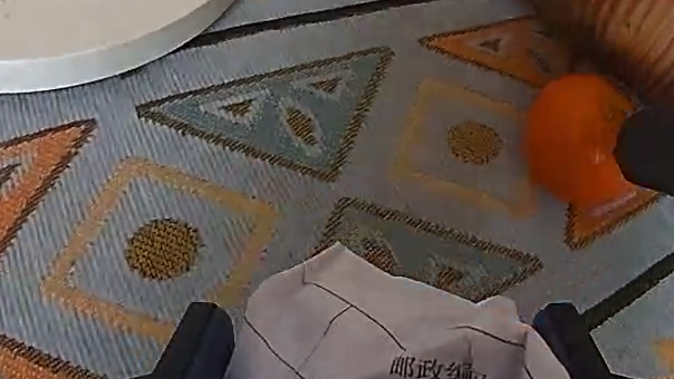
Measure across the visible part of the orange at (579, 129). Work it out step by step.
Actual size ≈ 3.9 cm
Opposite edges: (577, 206), (581, 73)
Size in the image = √((581 - 577)² + (206 - 73)²) = 133 px
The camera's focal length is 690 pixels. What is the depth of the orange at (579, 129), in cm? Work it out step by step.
Depth = focal length · actual size / size in the image = 690 · 3.9 / 133 = 20.2 cm
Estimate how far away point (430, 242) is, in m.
0.18
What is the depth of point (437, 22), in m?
0.25
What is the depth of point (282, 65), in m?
0.21
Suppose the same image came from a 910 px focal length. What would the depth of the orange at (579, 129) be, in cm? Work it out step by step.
Depth = focal length · actual size / size in the image = 910 · 3.9 / 133 = 26.7 cm
